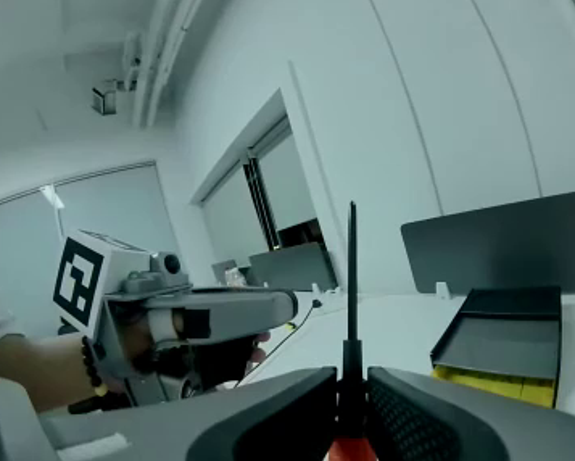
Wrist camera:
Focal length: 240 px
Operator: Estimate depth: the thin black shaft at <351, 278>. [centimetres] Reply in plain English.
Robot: Looks like 11.8cm.
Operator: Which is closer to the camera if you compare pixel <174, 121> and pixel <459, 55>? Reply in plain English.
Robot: Pixel <459, 55> is closer.
